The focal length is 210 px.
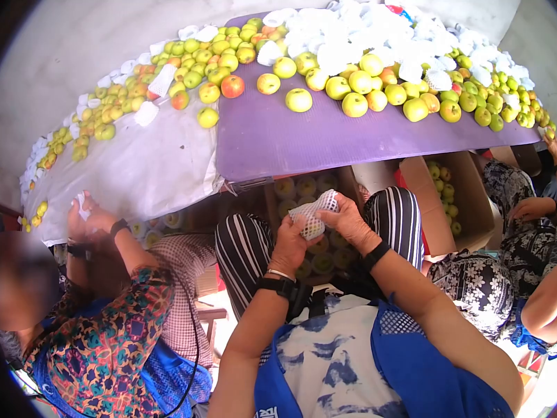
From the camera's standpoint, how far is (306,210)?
17.26 inches

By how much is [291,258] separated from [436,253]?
1.916ft

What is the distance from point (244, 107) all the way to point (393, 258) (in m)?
0.514

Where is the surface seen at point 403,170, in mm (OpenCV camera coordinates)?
(476, -147, 709)

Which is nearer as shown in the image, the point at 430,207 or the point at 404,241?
the point at 404,241

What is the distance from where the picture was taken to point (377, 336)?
8.69 inches

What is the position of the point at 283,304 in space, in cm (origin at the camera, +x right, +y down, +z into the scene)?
(0.6, 17.2, 36.0)

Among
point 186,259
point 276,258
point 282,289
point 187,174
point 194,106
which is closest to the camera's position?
point 282,289

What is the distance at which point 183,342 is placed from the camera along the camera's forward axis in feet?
1.348

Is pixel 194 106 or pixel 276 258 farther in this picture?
pixel 194 106

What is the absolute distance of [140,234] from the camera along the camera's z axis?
0.661 meters

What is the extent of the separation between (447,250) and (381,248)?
0.426 meters

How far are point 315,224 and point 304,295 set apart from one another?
14.8cm

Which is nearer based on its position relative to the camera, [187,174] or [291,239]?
[291,239]

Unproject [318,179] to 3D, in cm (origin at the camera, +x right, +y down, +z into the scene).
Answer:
(15.8, -11.9, 83.9)

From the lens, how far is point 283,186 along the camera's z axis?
799 millimetres

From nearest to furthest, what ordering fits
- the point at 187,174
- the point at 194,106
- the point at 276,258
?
the point at 276,258, the point at 187,174, the point at 194,106

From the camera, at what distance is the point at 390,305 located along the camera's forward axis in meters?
0.273

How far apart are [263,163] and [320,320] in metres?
0.340

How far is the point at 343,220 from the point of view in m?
0.387

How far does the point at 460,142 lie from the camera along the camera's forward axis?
0.416 metres

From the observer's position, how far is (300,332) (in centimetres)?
29.6

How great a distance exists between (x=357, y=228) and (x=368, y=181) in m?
0.575
